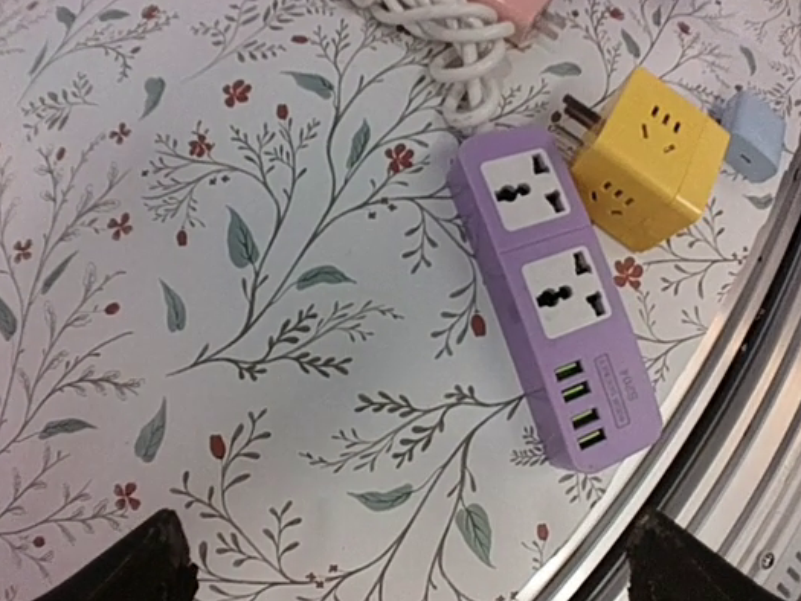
**Question:** If x-coordinates increased from the right edge toward the left edge, would the purple power strip have a higher x-coordinate than the plug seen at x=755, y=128?
**Answer:** yes

**Question:** To back away from the purple power strip, should the gripper move toward the left or right side of the image?
**Answer:** left

**Question:** Could the gripper sweep through the whole right half of the photo and hit the plug?
**Answer:** yes

**Question:** If you crop this photo from the top edge downward, is the purple power strip the last of the two to be cut away, compared with the plug?
**Answer:** yes

